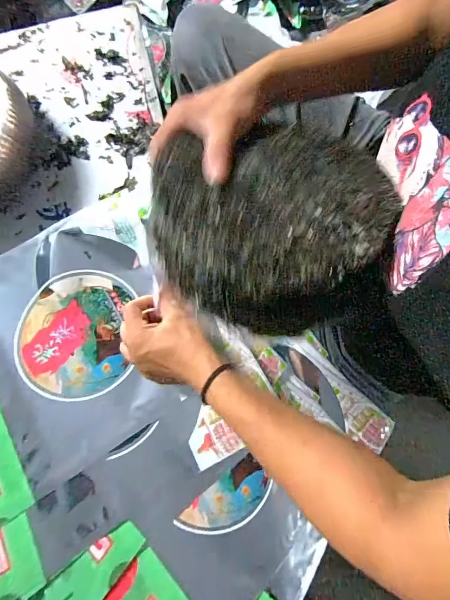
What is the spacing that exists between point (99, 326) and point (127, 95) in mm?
340

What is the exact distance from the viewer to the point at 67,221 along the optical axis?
46.6 cm

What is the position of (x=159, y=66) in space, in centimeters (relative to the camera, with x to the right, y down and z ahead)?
(-21.6, -79.1, 103.1)

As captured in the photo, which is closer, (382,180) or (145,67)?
(382,180)

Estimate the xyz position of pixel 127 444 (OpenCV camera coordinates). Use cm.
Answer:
(-11.0, 15.8, 48.5)

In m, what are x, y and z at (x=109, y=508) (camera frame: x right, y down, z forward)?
(-0.124, 0.220, 0.478)

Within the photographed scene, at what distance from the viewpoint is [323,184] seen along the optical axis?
0.918 feet

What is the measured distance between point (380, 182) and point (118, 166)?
0.381m

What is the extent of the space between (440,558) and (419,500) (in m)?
0.035

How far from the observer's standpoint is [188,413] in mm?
486

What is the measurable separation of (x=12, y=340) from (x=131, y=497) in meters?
0.239

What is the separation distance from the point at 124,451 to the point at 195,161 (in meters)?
0.362

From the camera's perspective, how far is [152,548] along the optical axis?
479mm

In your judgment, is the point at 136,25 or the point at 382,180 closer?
the point at 382,180

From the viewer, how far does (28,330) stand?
0.490 m

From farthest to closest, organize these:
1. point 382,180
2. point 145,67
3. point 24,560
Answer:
point 145,67, point 24,560, point 382,180

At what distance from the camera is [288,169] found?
29.3 centimetres

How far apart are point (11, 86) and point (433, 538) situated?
663 mm

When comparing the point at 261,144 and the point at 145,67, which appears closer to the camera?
the point at 261,144

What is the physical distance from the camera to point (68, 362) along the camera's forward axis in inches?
19.31

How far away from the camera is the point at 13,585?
436 millimetres

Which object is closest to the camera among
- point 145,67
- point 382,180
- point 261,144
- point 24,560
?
point 382,180

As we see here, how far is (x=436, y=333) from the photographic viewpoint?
11.80 inches
